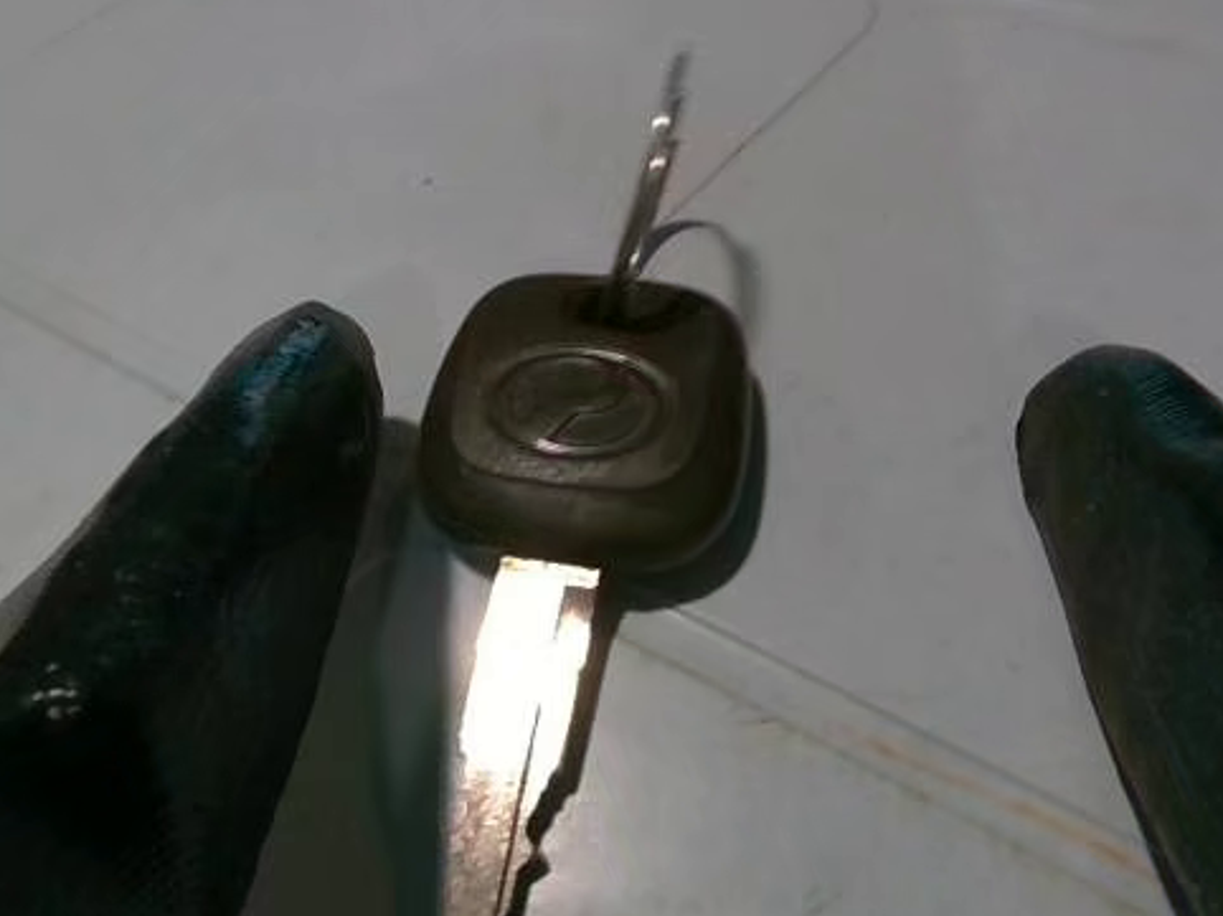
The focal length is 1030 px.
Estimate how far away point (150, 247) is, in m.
0.131
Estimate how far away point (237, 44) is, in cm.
15.8
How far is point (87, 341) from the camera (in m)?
0.122
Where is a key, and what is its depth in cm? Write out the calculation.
Position in the image: (584, 437)
Endpoints: (422, 437), (675, 566)
Size in pixels = √((675 - 422)² + (566 - 437)²) = 284 px
Actual size ≈ 2.7 cm
Distance from the camera = focal length · actual size / size in pixels = 1030 · 2.7 / 284 = 9.8 cm
